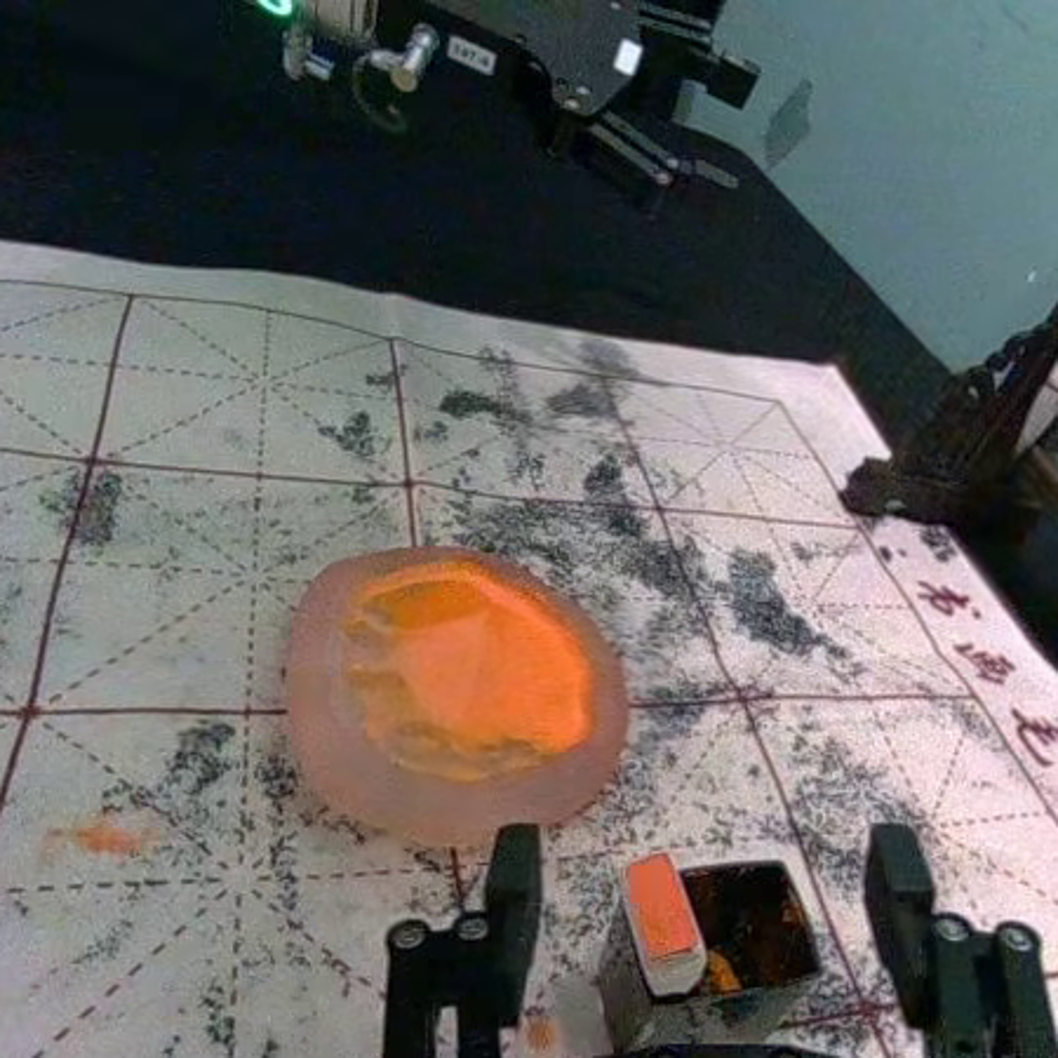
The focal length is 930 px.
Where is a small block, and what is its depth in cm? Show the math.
Position in the image: (664, 920)
Edge pixels: (643, 856), (683, 994)
Size in pixels = sqrt((683 - 643)^2 + (994 - 856)^2) = 144 px
Real size: about 2.6 cm
Distance = focal length * real size / size in pixels = 930 * 2.6 / 144 = 16.8 cm
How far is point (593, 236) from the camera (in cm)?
56.1
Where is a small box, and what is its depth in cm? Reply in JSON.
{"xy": [727, 1019], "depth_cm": 19.1}
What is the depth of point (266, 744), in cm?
23.7
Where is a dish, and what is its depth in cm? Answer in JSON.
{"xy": [327, 741], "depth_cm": 23.1}
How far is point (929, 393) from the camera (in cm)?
54.7
